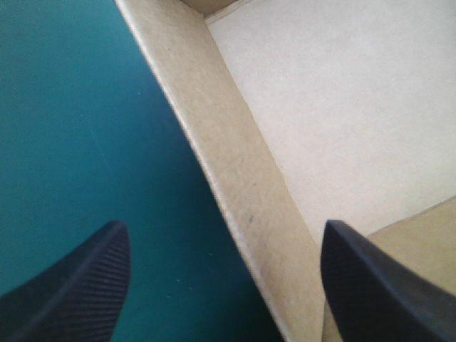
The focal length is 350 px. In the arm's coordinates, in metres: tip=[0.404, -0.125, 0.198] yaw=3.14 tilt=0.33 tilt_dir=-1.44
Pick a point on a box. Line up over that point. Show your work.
Box: at (314, 107)
Where the gripper would land: (229, 245)
Offset right in the image ≈ 0.054 m
Offset up in the image ≈ 0.056 m
Image right, in the arm's axes = (cos(yaw), sin(yaw)) = (cos(3.14), sin(3.14)) = (-1.000, 0.002)
Image up, in the arm's axes = (-sin(yaw), cos(yaw)) = (-0.002, -1.000)
Move = offset right · image right + offset up · image up = 0.054 · (-1.000, 0.002) + 0.056 · (-0.002, -1.000) = (-0.054, -0.056) m
Target = tip + move = (0.404, -0.125) + (-0.054, -0.056) = (0.350, -0.181) m
Distance to move = √((-0.054)² + (-0.056)²) = 0.078 m
Lined up before moving (within 0.02 m)? 0.078 ≥ 0.02, so no
